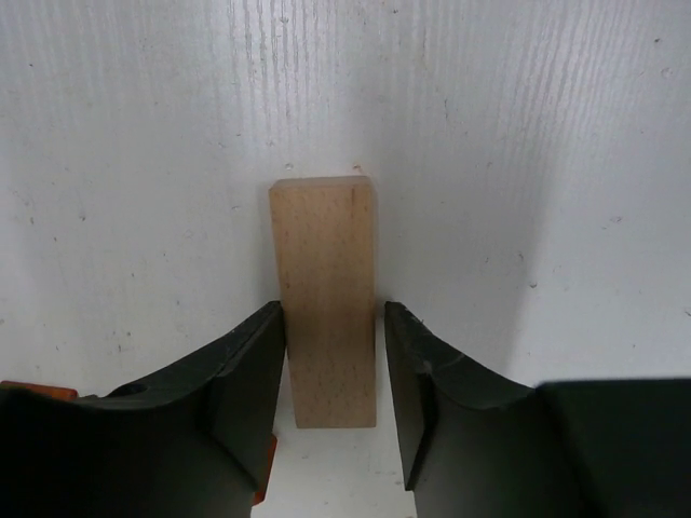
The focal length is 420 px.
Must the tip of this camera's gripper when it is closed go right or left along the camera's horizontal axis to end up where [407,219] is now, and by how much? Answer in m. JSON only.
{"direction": "right", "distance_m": 0.025}

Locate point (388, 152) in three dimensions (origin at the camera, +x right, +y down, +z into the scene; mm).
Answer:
(12, -34, 130)

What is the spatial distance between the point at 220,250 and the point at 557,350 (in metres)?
0.127

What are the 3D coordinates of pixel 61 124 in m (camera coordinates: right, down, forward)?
(-0.087, -0.043, 0.127)

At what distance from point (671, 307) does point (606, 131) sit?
7.1 cm

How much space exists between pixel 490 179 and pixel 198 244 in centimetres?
9.8

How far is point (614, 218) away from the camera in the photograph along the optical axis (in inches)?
5.40

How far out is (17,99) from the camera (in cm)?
12.4

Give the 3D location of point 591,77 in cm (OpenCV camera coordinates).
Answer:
(7.0, -5.4, 12.1)

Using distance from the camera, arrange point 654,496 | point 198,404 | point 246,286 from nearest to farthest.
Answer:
1. point 654,496
2. point 198,404
3. point 246,286

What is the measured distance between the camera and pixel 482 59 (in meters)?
0.120

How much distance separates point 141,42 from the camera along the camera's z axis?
0.389 ft

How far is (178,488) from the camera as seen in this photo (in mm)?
63

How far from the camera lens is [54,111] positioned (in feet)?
0.412

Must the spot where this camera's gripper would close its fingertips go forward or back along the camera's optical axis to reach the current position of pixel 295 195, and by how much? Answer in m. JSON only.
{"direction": "back", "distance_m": 0.026}

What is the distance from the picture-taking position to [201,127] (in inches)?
5.01

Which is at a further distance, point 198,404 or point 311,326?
point 311,326

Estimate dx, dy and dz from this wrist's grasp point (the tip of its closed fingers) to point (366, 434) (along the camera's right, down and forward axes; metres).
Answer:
(0.013, 0.053, 0.023)

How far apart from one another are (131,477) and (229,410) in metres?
0.028

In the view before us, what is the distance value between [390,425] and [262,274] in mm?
81

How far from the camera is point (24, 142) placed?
0.423 ft

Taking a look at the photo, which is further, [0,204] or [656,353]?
[656,353]

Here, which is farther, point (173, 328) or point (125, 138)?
point (173, 328)

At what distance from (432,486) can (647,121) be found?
4.88 inches

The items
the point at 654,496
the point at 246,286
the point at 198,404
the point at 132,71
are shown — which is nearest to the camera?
the point at 654,496

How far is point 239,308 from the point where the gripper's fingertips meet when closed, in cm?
3.3

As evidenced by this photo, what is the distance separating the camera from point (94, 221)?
139 mm
